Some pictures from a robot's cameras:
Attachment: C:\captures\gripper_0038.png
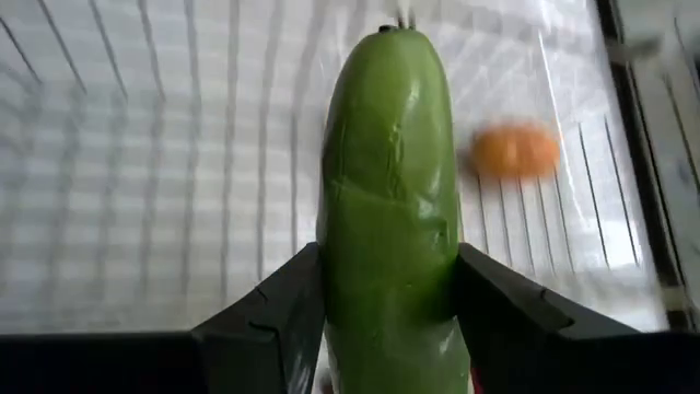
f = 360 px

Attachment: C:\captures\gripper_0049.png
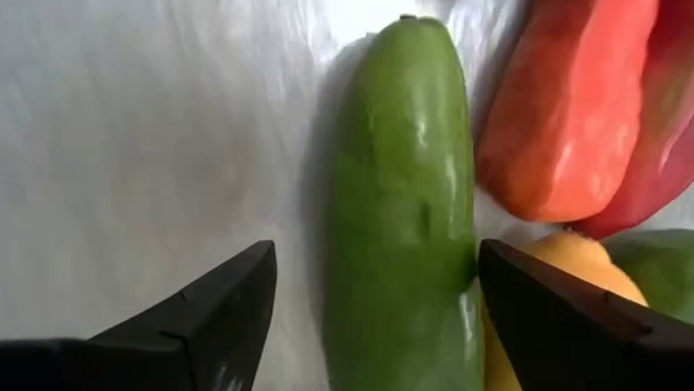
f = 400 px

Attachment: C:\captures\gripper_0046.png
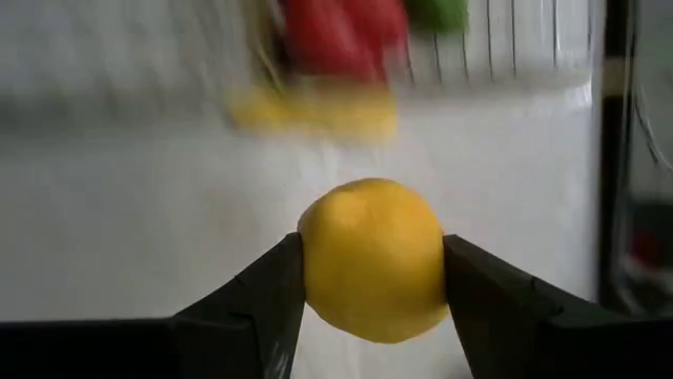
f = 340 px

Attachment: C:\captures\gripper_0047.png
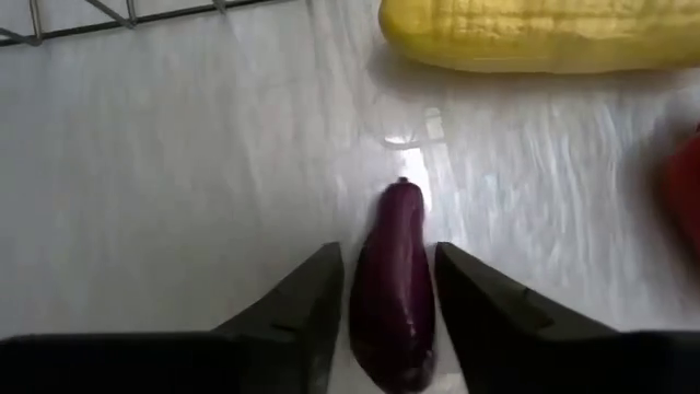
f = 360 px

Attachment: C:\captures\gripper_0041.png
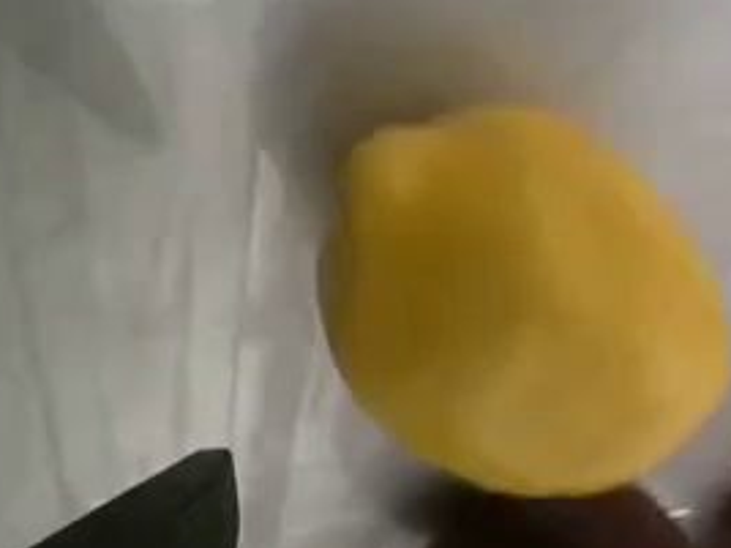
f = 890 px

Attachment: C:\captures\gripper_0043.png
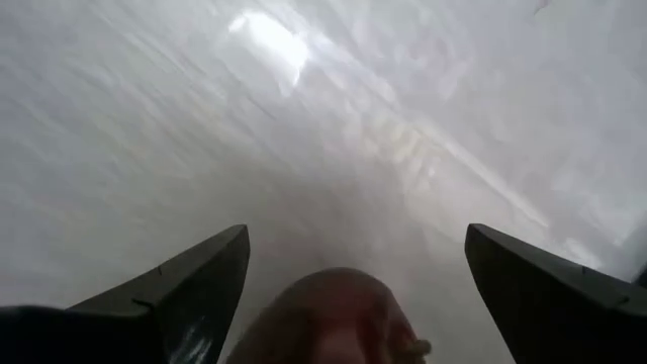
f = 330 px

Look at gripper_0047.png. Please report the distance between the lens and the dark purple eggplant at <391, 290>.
About 9.4 centimetres.
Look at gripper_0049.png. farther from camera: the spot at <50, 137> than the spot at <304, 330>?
no
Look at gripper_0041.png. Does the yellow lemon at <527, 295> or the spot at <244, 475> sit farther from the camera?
the spot at <244, 475>
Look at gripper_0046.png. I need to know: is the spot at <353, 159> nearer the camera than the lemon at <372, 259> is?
no
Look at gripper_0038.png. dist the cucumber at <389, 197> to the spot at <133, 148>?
Around 27.0 centimetres.
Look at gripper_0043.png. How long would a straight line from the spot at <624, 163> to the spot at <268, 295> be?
It's about 17.9 centimetres.
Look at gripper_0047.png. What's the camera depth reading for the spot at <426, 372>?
Roughly 9.4 centimetres.
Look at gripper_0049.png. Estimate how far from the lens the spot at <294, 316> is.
The spot at <294, 316> sits about 14.0 centimetres away.
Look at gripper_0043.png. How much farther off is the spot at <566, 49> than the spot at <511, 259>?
6.0 centimetres more distance.
